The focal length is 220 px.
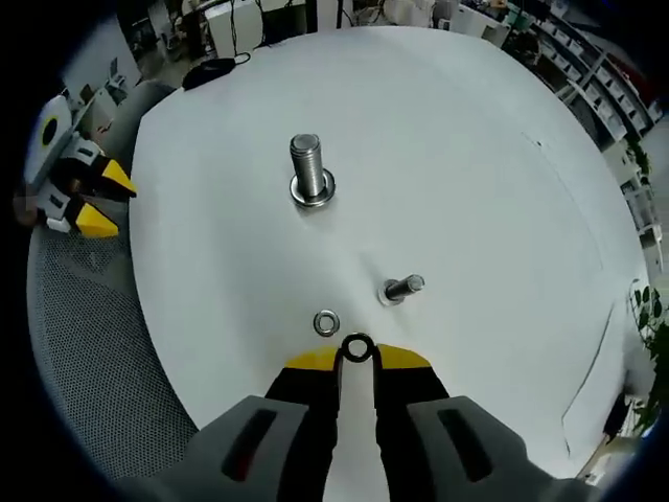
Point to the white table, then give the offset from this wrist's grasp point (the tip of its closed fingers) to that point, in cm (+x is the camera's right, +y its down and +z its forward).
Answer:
(470, 157), offset (13.0, -16.3, 8.1)

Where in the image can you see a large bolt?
(307,167)

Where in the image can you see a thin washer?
(358, 348)

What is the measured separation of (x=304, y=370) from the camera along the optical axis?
7.7cm

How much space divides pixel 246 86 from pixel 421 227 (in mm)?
318

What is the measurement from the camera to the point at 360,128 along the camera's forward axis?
0.21 m

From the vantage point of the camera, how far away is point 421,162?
0.20m

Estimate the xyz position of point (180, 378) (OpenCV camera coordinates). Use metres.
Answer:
(-0.154, 0.117, 0.132)

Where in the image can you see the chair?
(84, 345)

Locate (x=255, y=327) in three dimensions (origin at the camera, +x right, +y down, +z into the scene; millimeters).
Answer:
(-71, 59, 152)

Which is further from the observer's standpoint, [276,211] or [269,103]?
[269,103]

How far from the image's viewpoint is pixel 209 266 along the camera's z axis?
0.16m

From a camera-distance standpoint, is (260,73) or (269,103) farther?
(260,73)

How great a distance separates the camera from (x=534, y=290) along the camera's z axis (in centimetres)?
17.0

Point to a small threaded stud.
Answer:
(400, 289)

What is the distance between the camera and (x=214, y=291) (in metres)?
0.16

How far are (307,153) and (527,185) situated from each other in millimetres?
273

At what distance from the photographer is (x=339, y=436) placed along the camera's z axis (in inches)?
5.11

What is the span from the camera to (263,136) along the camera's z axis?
7.99 inches

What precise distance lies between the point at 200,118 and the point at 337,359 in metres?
0.34

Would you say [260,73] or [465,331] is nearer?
[465,331]

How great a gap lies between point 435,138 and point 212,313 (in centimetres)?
28.3
